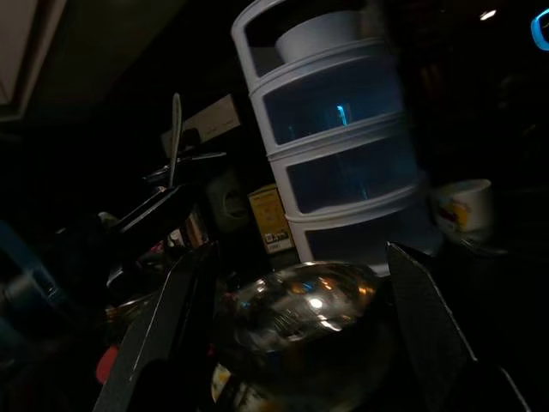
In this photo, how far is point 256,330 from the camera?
33.3cm

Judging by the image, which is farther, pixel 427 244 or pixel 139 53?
pixel 139 53

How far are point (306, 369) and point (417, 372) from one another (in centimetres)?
18.9

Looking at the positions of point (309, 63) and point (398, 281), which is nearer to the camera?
point (398, 281)

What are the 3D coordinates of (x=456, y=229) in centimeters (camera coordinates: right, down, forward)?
(26.7, 4.4, 50.7)

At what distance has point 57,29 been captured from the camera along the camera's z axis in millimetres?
628

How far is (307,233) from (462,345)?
0.46 meters

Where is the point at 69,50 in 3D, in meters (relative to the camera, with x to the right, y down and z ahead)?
(-0.423, -0.307, 0.717)

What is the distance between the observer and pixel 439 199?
1.716ft

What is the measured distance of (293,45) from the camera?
1.600 feet

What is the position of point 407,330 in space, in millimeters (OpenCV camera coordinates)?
(35, 35, 92)

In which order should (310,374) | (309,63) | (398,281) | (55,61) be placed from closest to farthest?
(398,281) → (310,374) → (309,63) → (55,61)

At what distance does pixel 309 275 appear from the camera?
14.83 inches

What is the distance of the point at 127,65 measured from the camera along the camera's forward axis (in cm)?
85.3

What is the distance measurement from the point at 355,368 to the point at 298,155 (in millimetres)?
296

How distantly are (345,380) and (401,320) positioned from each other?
0.19m

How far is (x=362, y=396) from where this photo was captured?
26.7 centimetres

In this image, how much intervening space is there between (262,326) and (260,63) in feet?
1.20

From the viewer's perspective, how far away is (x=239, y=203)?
754mm

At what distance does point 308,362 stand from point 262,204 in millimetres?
522

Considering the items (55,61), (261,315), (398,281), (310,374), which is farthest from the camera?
(55,61)

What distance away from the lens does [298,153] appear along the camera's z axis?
487 millimetres

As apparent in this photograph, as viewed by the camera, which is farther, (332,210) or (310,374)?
(332,210)
